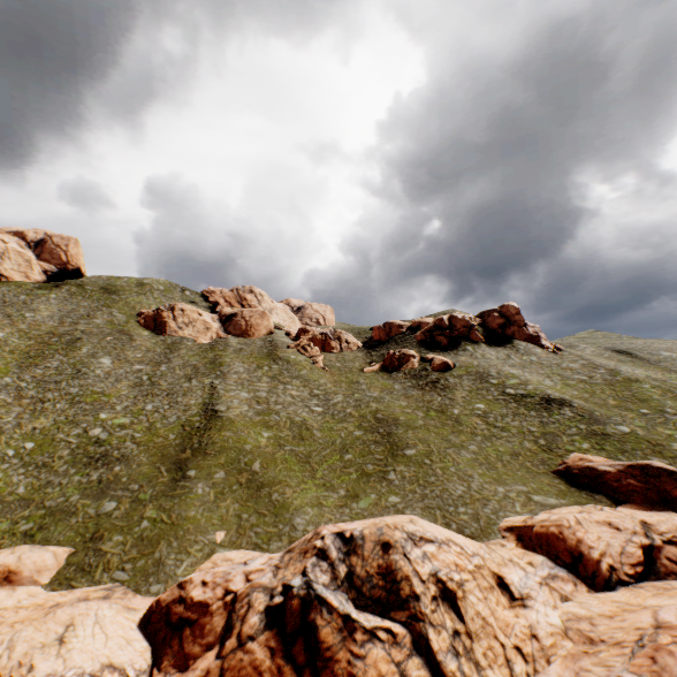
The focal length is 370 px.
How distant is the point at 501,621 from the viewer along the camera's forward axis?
17.5 m

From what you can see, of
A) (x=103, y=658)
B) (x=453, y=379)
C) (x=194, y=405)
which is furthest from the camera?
(x=453, y=379)

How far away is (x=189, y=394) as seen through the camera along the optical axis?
48.6 meters

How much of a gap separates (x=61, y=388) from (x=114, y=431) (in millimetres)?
13134

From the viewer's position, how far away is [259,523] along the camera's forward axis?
28.2 m

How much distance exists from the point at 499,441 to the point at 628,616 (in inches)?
864

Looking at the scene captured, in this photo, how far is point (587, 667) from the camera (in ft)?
50.9

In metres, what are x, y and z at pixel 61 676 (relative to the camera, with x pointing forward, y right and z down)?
(14.26, -10.81, 13.25)

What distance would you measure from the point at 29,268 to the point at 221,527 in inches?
3086

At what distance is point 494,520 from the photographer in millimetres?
27082

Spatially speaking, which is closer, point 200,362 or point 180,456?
point 180,456

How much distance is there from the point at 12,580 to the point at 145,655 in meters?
13.1

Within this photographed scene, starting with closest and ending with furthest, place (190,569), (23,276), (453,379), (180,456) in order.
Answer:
(190,569), (180,456), (453,379), (23,276)

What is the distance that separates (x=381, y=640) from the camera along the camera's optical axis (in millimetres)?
14885

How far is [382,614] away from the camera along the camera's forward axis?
1614cm

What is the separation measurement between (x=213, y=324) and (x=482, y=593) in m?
63.3

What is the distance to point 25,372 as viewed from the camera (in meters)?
48.4

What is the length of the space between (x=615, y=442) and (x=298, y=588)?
36.0m

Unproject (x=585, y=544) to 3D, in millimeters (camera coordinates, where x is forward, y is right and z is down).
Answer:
(21981, 15068, 12593)

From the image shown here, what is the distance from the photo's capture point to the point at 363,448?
38.3 m

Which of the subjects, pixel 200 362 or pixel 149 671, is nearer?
pixel 149 671

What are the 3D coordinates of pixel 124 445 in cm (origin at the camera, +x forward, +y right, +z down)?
(3828, -2212, 1117)
